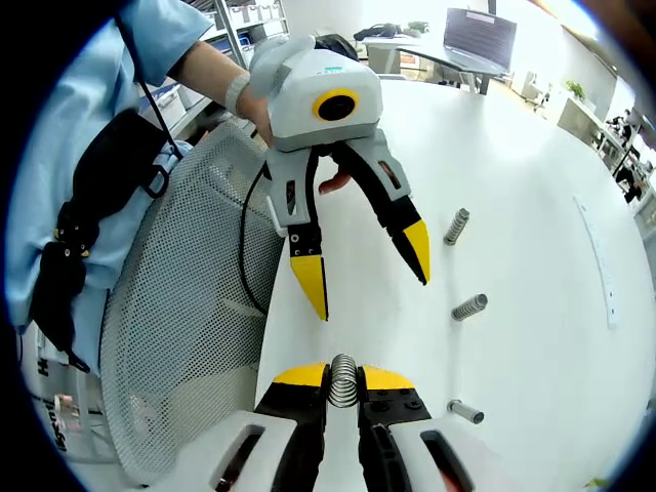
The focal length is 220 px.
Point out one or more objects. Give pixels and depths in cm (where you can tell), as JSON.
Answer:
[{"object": "mesh chair", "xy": [185, 338]}, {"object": "loose spring", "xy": [344, 379], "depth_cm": 9.6}]

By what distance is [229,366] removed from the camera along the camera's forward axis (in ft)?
0.73

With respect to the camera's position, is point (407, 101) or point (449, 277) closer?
point (449, 277)

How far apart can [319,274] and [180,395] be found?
21.7 centimetres

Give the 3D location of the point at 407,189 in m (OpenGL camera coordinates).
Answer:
(0.053, 0.055, -0.153)

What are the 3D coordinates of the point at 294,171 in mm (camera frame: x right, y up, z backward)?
(-30, 64, -143)

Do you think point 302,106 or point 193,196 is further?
point 193,196

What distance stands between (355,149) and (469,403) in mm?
267

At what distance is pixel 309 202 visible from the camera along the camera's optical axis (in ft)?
0.48

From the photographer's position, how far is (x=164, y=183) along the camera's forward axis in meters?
0.16

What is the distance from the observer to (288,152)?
14.2 cm

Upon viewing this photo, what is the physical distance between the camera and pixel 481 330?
0.19m

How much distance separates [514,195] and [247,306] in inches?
17.40

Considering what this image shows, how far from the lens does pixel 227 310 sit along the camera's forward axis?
23.8cm

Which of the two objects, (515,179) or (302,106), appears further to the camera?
(515,179)

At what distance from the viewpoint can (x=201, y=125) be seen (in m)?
1.23

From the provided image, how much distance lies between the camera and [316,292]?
5.99 inches

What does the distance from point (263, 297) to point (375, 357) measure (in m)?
0.17
